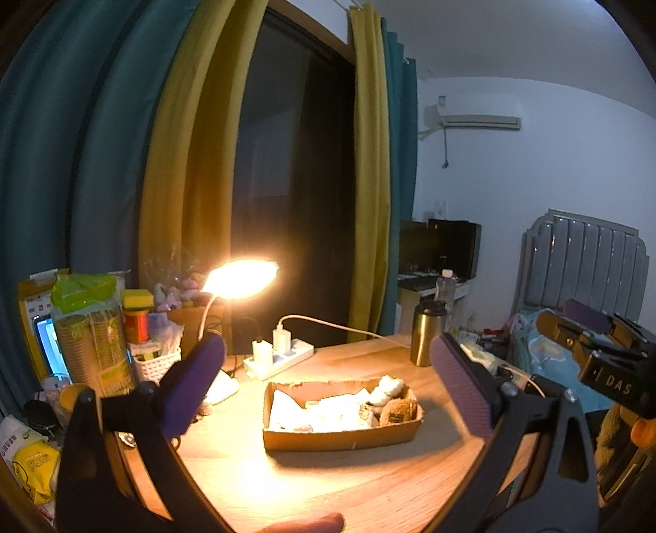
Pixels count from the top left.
Input: Say the depth of the white plush at column 387, row 389. Report lengths in millimetres. Tell me briefly.
Output: The white plush at column 387, row 389 sits about 412 millimetres away.
Input: Which of the lit desk lamp at column 240, row 279 and the white power strip at column 279, row 357 is the camera farther from? Tell me briefly.
Output: The white power strip sits farther back.
Input: Which lies at a shorter distance from the camera: the shallow cardboard tray at column 340, row 438 or the steel tumbler at column 427, row 332? Tell me briefly.
Output: Pretty sure it's the shallow cardboard tray.
